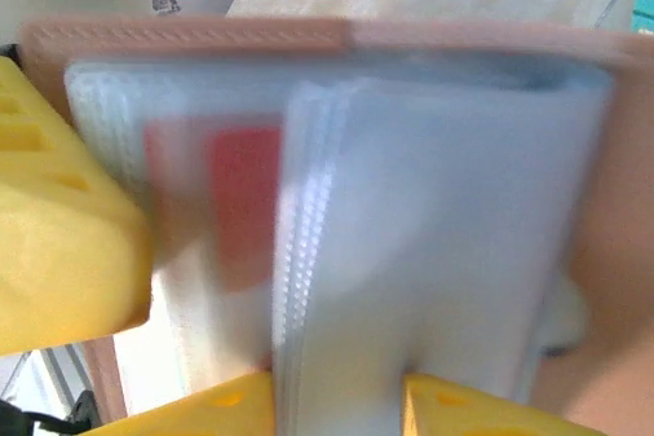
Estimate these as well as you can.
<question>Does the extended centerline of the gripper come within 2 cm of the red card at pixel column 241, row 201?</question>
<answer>no</answer>
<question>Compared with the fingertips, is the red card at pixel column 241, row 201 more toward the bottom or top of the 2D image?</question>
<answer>top</answer>
